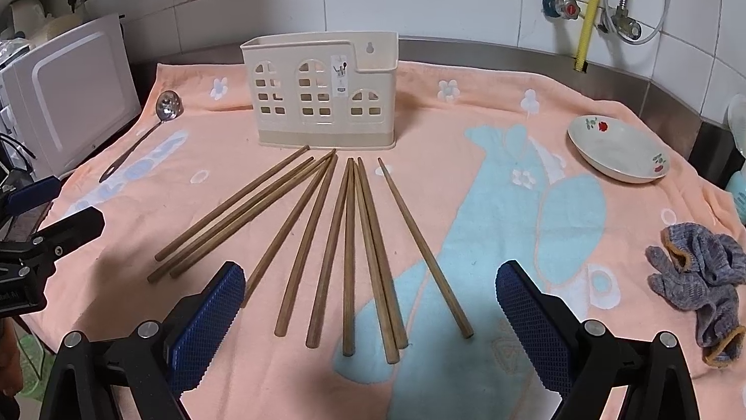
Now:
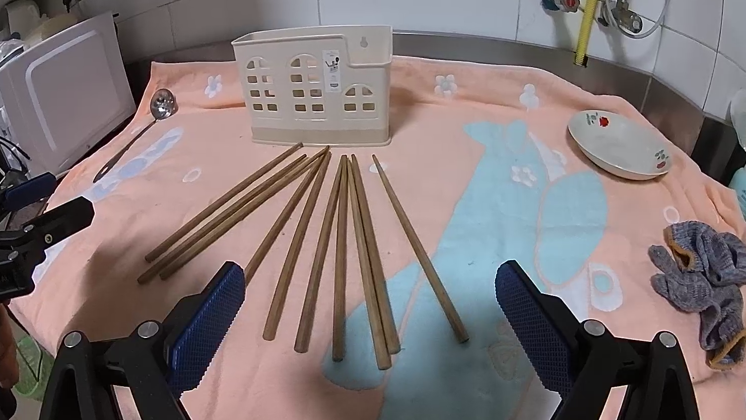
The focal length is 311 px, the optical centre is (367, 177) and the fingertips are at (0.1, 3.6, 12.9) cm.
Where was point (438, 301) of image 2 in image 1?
[443, 298]
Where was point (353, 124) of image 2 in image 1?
[359, 128]
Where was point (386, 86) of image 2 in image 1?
[392, 91]
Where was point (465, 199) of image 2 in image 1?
[466, 203]
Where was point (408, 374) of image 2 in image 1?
[414, 370]
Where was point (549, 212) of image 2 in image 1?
[549, 214]
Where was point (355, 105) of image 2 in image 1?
[361, 109]
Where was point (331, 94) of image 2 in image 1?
[338, 98]
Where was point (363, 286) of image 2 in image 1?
[371, 284]
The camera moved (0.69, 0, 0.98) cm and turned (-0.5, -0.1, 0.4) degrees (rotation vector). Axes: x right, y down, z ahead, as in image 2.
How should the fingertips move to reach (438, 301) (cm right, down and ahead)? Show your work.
In image 1: (443, 298)
Lens distortion: small
Without the rotation = (443, 298) rotated by (0.5, 0.1, -0.4) degrees = (444, 294)
Shift in y = 294 - 301 = -7 px, too small to triangulate
Estimated depth: about 21.4 cm
Right of the camera: about 5.3 cm
Down from the camera: about 9.2 cm
From the fingertips = (right, down, depth) - fingertips = (5.3, 9.2, 21.4) - (0.1, 3.6, 12.9) = (5.2, 5.6, 8.5) cm
Between the fingers? no
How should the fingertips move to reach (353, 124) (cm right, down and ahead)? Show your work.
In image 1: (359, 128)
Lens distortion: small
Without the rotation = (359, 128) rotated by (0.5, 0.1, -0.4) degrees = (359, 125)
Shift in x = 359 - 353 = 6 px, too small to triangulate
Estimated depth: about 37.8 cm
Right of the camera = (x - centre x) * depth / focal length = (353 - 367) * 37.8 / 311 = -1.7 cm
Down from the camera = (y - centre y) * depth / focal length = (124 - 177) * 37.8 / 311 = -6.4 cm
From the fingertips = (right, down, depth) - fingertips = (-1.7, -6.4, 37.8) - (0.1, 3.6, 12.9) = (-1.8, -10.0, 24.9) cm
Between the fingers? no
